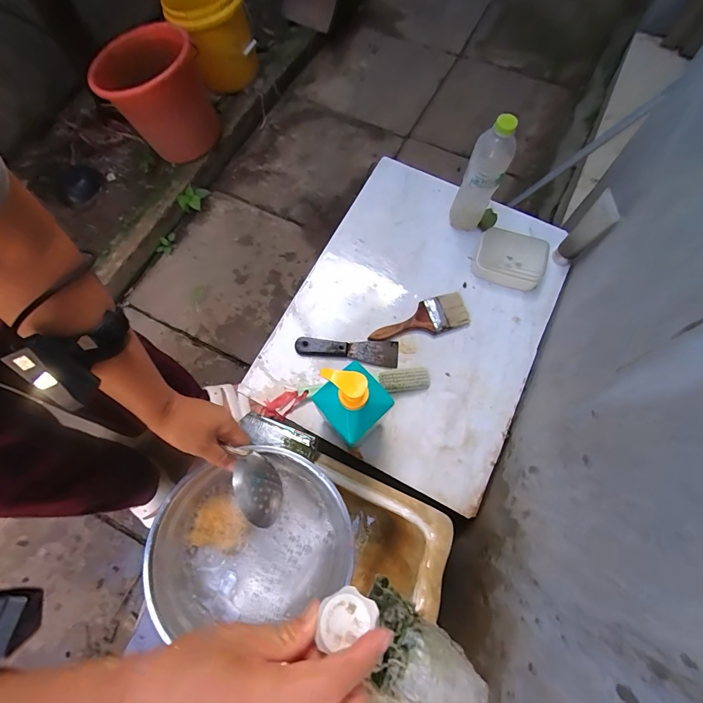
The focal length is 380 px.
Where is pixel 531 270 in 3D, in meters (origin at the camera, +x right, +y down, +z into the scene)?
(0.351, -0.157, 0.729)

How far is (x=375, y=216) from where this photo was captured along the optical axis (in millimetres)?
790

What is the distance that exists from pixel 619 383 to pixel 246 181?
1308mm

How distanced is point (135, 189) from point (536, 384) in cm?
136.7

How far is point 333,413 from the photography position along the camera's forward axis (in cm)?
47.1

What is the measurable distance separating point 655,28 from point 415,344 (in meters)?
2.044

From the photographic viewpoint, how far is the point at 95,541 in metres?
0.936

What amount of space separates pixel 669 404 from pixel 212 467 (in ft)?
1.655

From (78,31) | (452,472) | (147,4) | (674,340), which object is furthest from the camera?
(147,4)

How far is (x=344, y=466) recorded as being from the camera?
596 mm

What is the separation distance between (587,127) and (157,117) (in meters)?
1.547

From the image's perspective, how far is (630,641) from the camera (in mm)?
224

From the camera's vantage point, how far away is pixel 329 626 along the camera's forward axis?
0.830 ft

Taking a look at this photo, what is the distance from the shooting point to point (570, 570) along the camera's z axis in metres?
0.312

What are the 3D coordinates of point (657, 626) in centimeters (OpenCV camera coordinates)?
(17.2, 15.4, 21.0)

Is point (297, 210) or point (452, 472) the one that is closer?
point (452, 472)

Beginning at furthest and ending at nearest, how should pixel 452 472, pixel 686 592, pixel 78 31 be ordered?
pixel 78 31, pixel 452 472, pixel 686 592

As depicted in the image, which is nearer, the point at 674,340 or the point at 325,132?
the point at 674,340

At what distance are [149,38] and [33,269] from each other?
118.0cm

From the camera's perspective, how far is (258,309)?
3.742 ft

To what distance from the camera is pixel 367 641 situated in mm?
237

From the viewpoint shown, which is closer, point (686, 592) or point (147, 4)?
point (686, 592)

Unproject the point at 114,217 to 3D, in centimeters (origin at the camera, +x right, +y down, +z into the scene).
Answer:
(-75.5, -42.5, 119.4)
